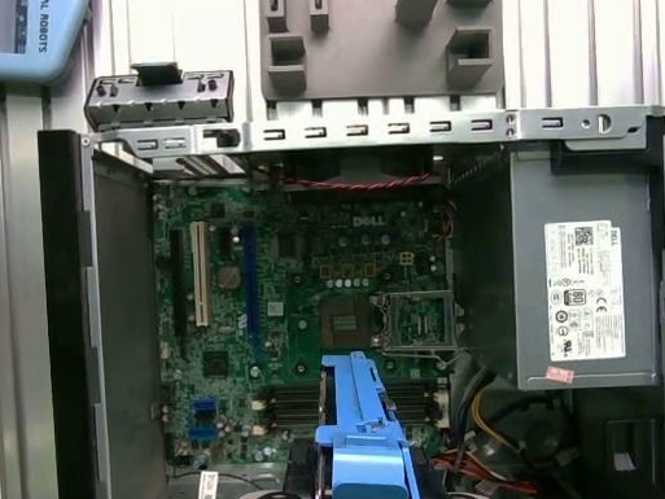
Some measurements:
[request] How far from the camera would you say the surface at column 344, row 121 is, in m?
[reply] Somewhere near 0.275 meters.
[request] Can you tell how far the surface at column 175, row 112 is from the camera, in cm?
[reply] About 31.8 centimeters from the camera.
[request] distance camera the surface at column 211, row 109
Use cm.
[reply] Its depth is about 31.7 centimeters.
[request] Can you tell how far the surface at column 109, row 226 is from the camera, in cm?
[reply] The surface at column 109, row 226 sits about 34.4 centimeters away.
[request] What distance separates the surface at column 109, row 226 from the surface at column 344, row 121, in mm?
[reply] It's about 179 millimeters.
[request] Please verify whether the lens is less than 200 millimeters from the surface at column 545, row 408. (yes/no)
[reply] No
